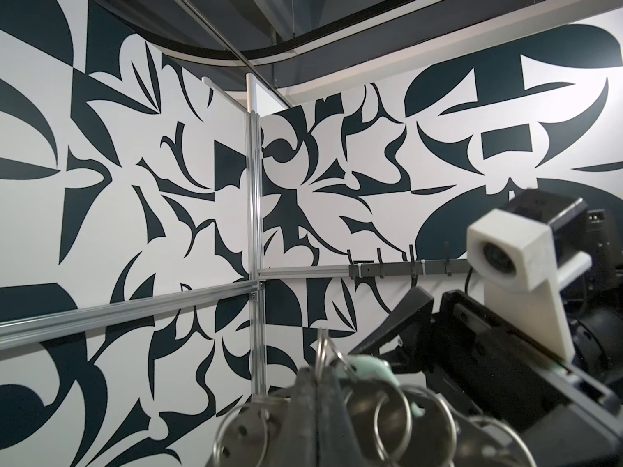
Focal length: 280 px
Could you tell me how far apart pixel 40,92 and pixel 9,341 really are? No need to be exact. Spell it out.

Thirty-four centimetres.

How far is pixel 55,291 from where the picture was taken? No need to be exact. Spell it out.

Forty-three centimetres.

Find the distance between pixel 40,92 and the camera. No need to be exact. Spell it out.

Forty-two centimetres.

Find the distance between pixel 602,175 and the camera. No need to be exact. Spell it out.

Fifty-five centimetres.

